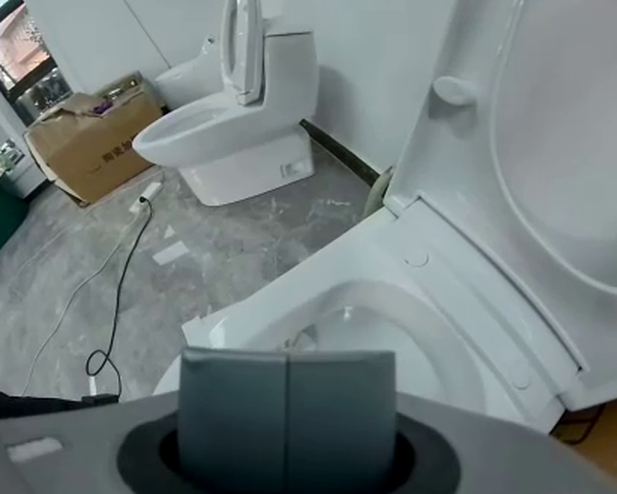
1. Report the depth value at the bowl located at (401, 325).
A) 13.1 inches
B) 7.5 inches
A
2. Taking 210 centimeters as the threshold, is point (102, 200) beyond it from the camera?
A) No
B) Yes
A
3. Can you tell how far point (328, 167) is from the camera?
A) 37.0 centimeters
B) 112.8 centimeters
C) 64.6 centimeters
B
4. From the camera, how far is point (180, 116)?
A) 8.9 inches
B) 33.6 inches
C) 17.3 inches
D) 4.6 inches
B
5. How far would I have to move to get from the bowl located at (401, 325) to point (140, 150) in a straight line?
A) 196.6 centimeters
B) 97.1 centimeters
B
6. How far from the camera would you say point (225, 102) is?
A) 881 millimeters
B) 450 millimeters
A
